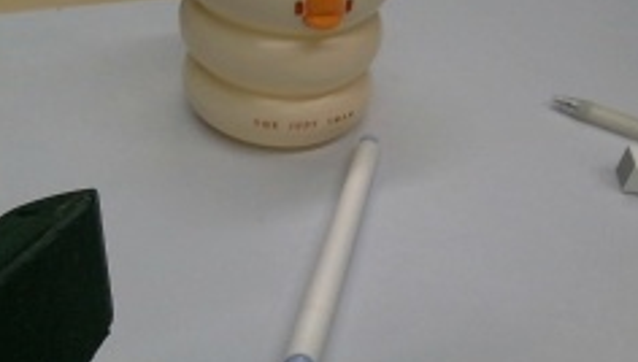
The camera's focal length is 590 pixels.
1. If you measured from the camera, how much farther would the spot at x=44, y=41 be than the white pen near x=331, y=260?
11.9 centimeters
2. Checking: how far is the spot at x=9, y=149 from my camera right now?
28.7 centimeters
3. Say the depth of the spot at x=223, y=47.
27.1 centimeters
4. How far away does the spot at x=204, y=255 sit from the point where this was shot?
24.9 centimeters
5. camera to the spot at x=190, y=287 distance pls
23.7 centimeters
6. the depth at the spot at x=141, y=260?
24.4 centimeters
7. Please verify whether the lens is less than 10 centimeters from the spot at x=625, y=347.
No
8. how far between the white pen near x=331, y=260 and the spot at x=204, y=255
5.4 centimeters
